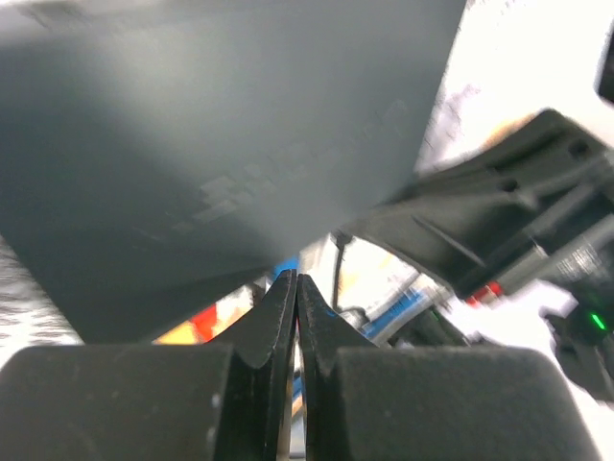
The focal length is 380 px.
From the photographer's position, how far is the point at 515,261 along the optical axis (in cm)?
19.3

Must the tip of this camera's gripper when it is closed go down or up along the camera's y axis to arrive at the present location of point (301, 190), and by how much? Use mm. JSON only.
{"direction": "up", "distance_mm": 33}

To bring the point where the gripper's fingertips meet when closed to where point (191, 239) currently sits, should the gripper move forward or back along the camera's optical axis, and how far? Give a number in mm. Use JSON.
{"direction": "back", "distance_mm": 40}

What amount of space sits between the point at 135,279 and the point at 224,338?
0.125 ft

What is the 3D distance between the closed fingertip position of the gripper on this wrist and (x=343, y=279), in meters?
0.135

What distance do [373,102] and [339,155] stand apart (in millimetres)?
21

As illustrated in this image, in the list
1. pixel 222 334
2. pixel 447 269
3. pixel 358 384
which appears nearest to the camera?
pixel 358 384

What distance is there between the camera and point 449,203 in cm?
18.7

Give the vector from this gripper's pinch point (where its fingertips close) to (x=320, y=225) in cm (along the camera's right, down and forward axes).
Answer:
(1.0, -2.2, 0.9)

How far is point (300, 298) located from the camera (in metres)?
0.111

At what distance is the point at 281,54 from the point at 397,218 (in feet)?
0.397

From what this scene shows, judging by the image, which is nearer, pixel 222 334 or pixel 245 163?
pixel 222 334

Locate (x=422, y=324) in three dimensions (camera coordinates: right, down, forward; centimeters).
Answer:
(16.6, 12.2, 50.7)

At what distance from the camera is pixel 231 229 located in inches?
4.70

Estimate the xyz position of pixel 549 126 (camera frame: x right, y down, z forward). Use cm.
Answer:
(12.5, -5.4, 18.6)

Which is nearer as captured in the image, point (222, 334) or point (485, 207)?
point (222, 334)

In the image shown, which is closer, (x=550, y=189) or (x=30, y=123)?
(x=30, y=123)

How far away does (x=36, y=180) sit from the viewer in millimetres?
72

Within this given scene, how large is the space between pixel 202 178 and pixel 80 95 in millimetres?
36

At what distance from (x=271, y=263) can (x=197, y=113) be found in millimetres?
77

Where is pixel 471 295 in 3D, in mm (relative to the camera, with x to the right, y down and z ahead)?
(95, 34, 206)

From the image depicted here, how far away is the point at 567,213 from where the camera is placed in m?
0.186

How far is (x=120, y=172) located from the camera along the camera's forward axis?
8.2cm

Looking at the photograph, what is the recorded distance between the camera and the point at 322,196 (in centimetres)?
14.4

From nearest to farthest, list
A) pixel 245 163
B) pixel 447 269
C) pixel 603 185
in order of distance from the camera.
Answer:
pixel 245 163 < pixel 603 185 < pixel 447 269

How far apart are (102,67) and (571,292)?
0.276 m

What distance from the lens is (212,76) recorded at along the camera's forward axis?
0.083 m
